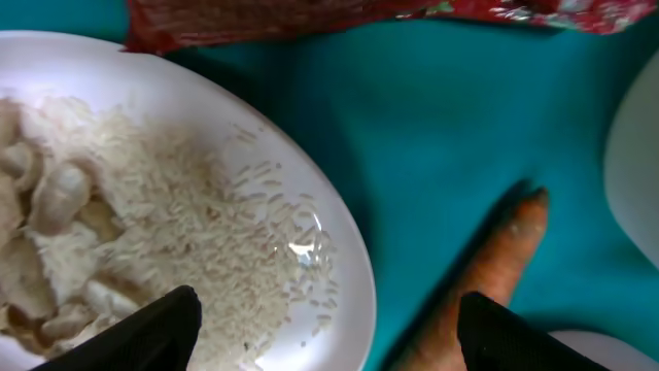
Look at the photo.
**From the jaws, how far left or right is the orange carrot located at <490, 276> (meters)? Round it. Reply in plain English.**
Taken left-right from the claw, the orange carrot located at <490, 276> is located 0.06 meters to the right.

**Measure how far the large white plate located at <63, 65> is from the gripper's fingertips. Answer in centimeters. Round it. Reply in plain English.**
The gap between the jaw tips and the large white plate located at <63, 65> is about 10 centimeters.

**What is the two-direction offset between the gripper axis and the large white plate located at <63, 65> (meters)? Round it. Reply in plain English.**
To center the large white plate located at <63, 65> on the tool axis, the gripper moves 0.08 meters to the left and 0.06 meters up.

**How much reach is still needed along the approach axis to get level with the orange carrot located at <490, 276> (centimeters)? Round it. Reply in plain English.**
The forward distance from the fingertips along the tool axis to the orange carrot located at <490, 276> is 2 centimeters.

